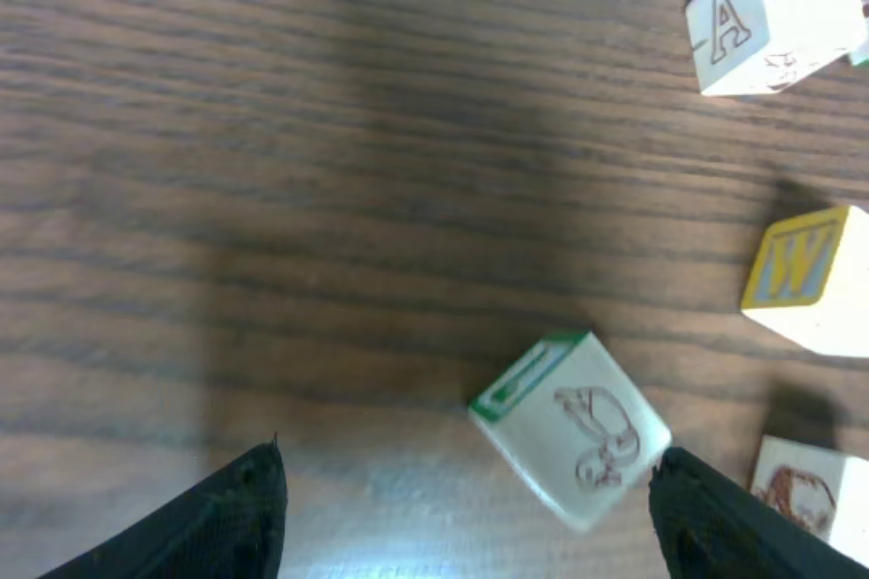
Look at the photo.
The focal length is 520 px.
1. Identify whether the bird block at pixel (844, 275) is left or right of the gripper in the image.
To line up with the bird block at pixel (844, 275), the gripper must shift right.
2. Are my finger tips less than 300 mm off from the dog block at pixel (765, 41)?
yes
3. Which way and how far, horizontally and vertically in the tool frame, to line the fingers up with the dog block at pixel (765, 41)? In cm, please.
To line the gripper up with the dog block at pixel (765, 41) in its own frame, it should move 7.9 cm to the right and 7.1 cm up.
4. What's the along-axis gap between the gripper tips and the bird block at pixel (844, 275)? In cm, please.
Looking down the gripper's axis, the fingertips are behind the bird block at pixel (844, 275) by 4.9 cm.
